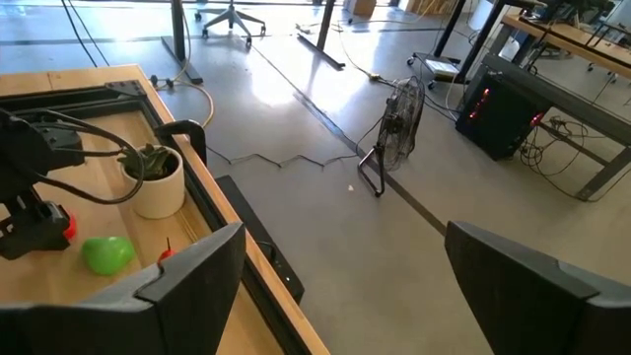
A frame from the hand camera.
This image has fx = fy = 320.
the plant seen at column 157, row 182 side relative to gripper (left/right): left
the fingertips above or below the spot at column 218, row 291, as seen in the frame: above
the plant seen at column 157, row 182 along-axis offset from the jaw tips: 11 inches
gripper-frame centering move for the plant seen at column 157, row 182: 9 inches to the left, 4 inches down
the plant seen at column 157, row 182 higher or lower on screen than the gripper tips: higher
